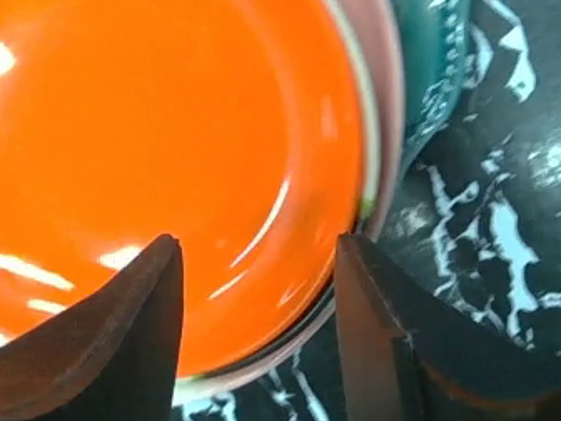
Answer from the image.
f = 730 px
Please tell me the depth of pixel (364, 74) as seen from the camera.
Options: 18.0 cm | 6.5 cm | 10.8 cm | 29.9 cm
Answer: 18.0 cm
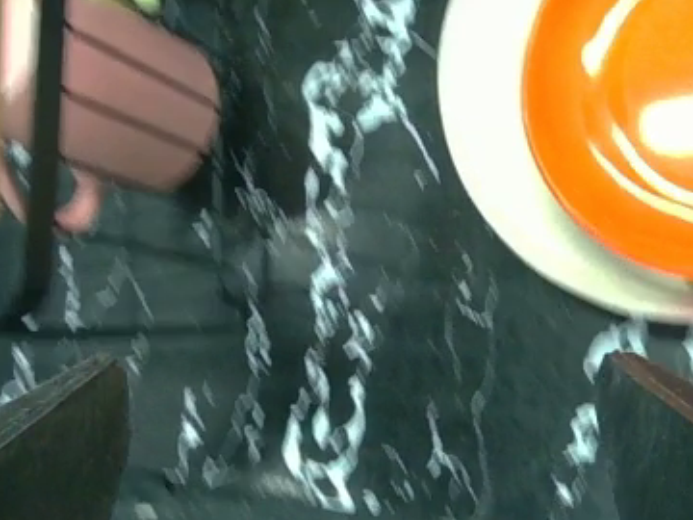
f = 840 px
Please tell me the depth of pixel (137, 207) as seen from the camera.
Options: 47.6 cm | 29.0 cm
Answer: 47.6 cm
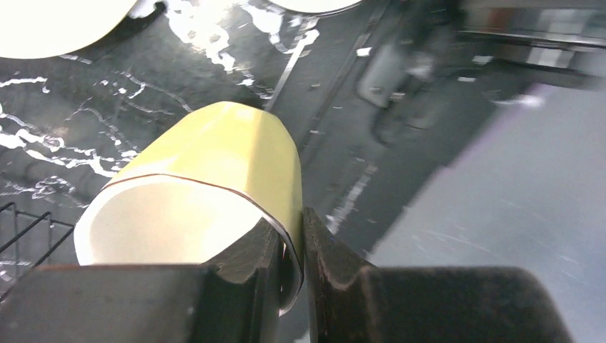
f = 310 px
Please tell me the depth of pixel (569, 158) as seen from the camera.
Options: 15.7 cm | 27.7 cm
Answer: 27.7 cm
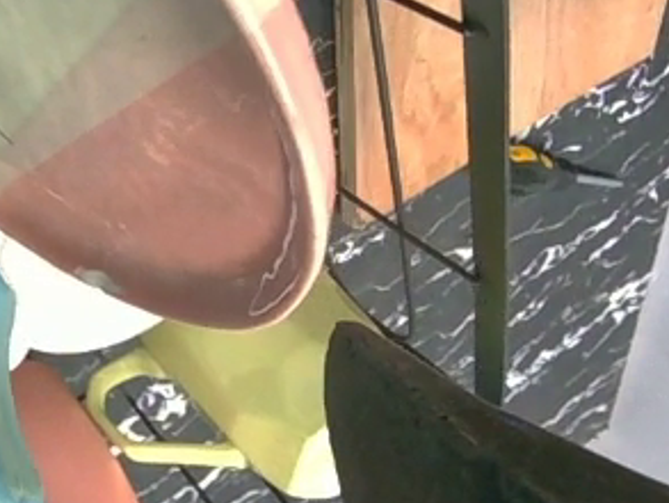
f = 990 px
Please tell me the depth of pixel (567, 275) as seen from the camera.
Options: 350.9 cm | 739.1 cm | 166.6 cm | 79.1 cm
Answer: 79.1 cm
